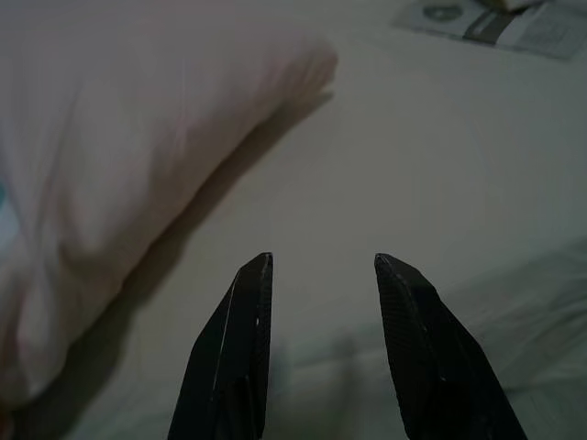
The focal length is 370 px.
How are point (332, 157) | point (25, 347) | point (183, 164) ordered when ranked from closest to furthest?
point (25, 347)
point (183, 164)
point (332, 157)

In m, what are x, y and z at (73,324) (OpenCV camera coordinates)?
(-0.119, 0.060, 0.203)

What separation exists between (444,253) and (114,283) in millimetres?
227

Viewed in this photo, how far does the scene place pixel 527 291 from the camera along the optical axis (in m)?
0.270

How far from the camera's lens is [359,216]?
29.9 centimetres

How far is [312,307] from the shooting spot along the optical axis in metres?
0.257

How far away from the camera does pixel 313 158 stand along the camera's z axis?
343mm

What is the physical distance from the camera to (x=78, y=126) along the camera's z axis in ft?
0.677

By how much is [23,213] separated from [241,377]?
0.541ft

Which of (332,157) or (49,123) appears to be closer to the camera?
(49,123)

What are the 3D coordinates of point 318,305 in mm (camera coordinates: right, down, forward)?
(19, 63, 257)

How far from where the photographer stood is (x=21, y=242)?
0.177 meters

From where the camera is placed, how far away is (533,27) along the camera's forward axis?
17.50 inches

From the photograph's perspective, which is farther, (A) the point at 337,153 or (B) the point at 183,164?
(A) the point at 337,153

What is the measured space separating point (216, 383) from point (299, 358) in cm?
18.7

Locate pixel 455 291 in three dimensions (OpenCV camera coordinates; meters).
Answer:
(0.116, 0.054, 0.262)

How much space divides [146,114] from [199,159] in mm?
47

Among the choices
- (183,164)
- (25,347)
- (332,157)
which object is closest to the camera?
(25,347)

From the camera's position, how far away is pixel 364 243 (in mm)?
283

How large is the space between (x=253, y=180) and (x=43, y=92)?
0.167m

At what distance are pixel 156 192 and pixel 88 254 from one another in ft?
0.175

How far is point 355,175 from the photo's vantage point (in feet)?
1.071

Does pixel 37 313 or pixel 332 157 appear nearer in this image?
pixel 37 313
